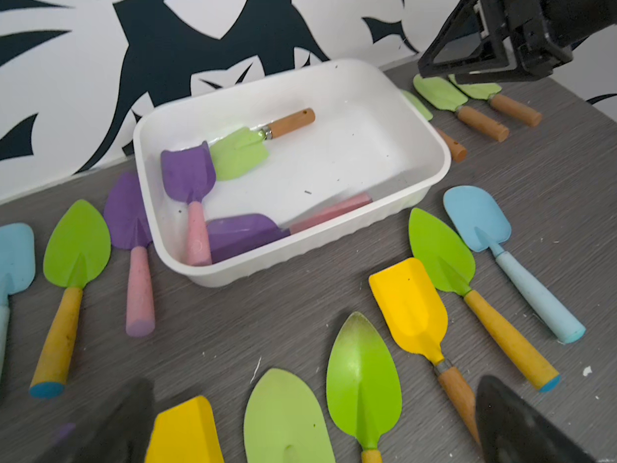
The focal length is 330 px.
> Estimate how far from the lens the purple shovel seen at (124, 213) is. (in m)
Around 0.421 m.
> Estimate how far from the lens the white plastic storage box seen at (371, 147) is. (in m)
Around 0.499 m.
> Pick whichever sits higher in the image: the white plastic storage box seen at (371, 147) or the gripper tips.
In the image, the white plastic storage box seen at (371, 147) appears higher than the gripper tips.
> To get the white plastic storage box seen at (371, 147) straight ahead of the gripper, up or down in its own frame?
Move down.
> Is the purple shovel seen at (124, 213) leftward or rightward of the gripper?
Easy: left.
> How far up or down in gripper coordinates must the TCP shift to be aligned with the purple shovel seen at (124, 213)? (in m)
It's 0.106 m down.
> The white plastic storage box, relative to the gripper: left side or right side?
Right, I think.
